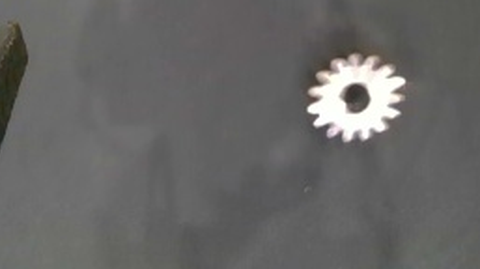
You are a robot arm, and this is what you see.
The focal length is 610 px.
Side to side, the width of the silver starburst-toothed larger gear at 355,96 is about 42 mm.
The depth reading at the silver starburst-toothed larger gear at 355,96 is 287 mm.
